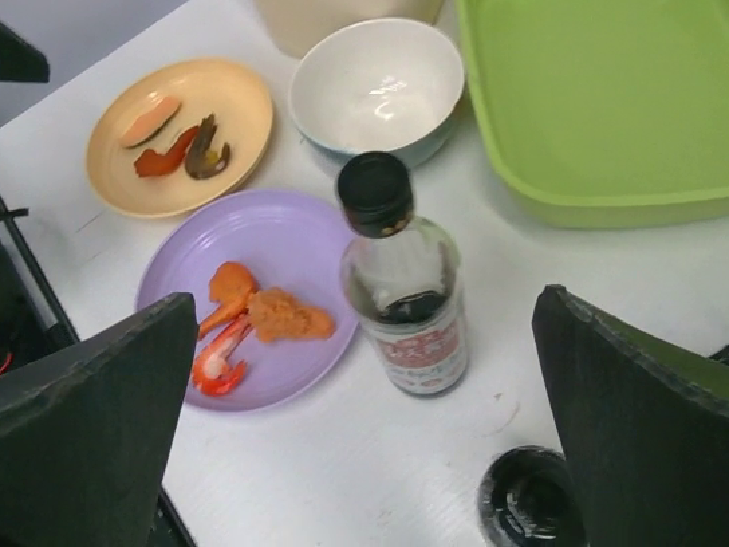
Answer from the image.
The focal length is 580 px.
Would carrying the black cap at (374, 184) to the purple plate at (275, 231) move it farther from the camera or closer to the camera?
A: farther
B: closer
A
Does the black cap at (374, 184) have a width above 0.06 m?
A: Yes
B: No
B
